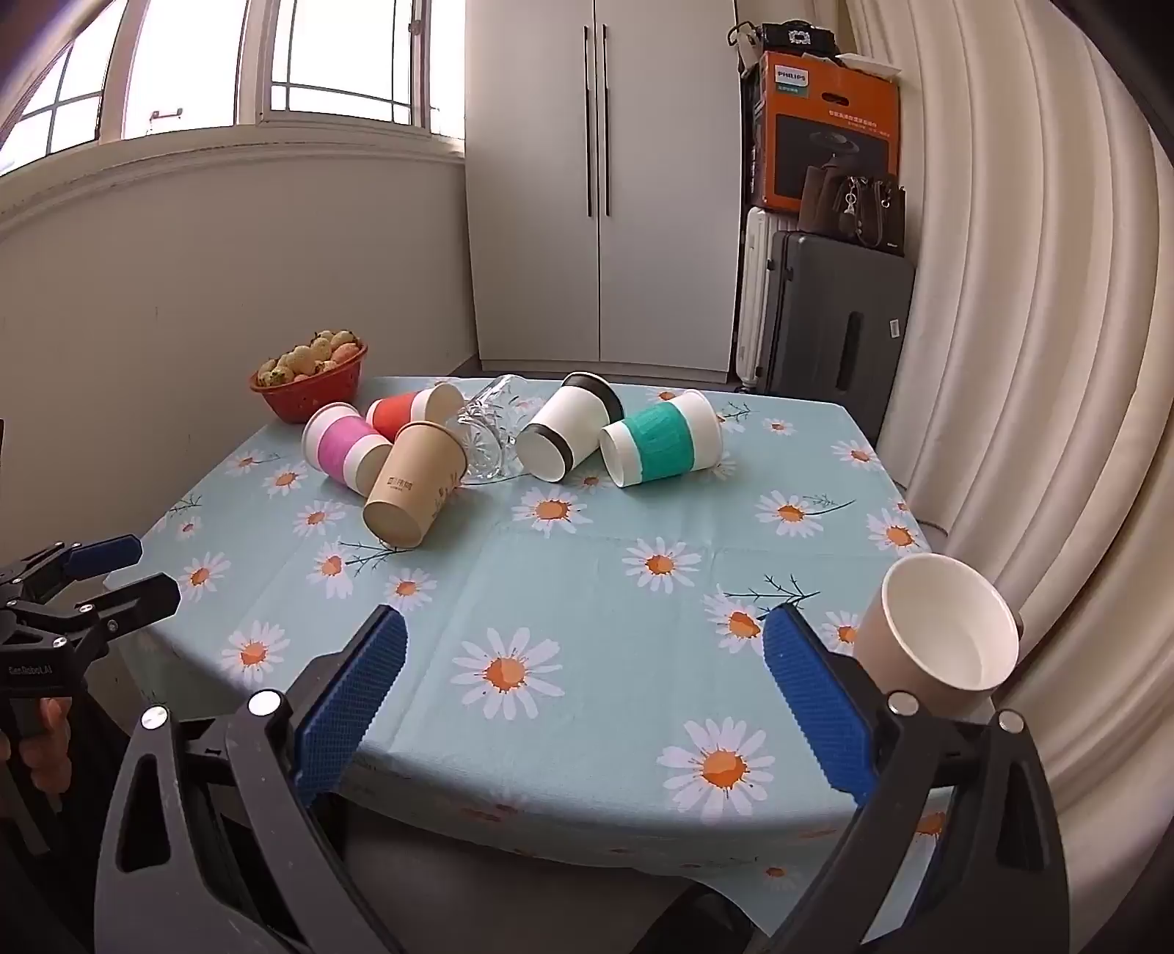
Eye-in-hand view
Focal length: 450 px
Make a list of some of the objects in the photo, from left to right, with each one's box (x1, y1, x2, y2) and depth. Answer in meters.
- red plastic basket: [249, 344, 368, 424]; 0.499 m
- red and white cup: [302, 403, 391, 498]; 0.371 m
- brown paper cup: [363, 421, 467, 548]; 0.338 m
- red and white cup: [366, 382, 465, 441]; 0.417 m
- clear glass cup: [456, 374, 544, 484]; 0.384 m
- white wardrobe: [466, 0, 740, 380]; 1.270 m
- black and white cup: [515, 372, 624, 482]; 0.385 m
- green and white cup: [600, 390, 723, 487]; 0.369 m
- dark gray suitcase: [756, 232, 915, 443]; 0.973 m
- brown leather handbag: [798, 164, 905, 255]; 0.854 m

